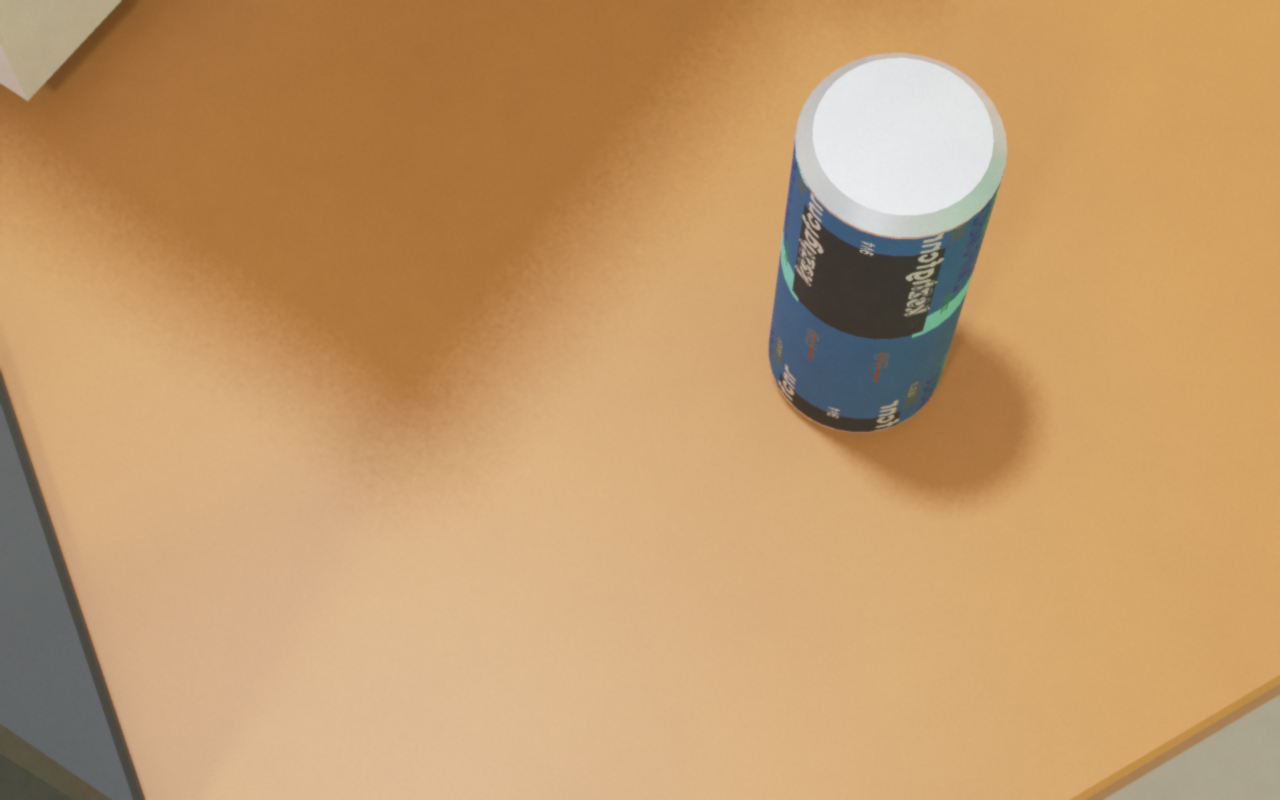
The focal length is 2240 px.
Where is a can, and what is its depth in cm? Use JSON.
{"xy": [881, 237], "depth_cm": 55.1}
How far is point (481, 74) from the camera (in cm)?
71.9
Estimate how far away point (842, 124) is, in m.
0.558
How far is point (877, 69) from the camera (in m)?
0.564
